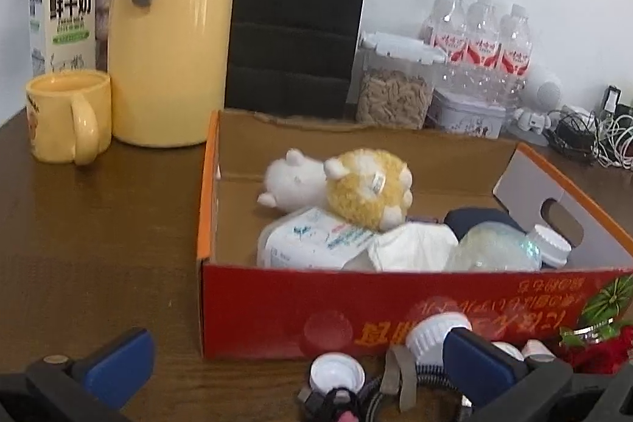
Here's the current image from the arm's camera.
Tell me the coordinates of the yellow mug in the camera's frame of reference, where the axes are x right, y down, z forward, in millimeters. -> -227, -112, 394
